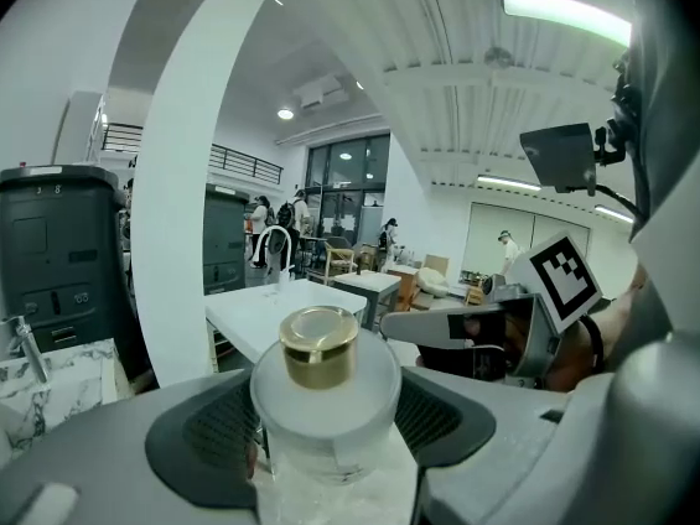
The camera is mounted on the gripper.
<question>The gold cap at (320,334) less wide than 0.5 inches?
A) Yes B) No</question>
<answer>B</answer>
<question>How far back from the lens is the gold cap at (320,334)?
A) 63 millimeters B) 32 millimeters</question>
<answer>A</answer>
